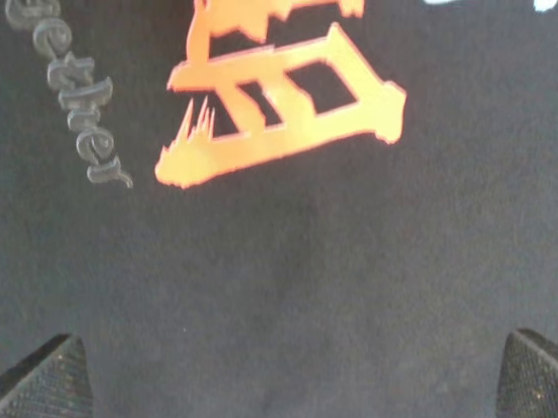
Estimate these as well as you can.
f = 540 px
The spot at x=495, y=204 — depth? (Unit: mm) approx. 176 millimeters
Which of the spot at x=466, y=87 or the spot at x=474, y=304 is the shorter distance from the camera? the spot at x=466, y=87
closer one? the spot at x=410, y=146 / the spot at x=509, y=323 the spot at x=410, y=146
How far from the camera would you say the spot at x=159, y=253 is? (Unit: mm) approx. 179 millimeters
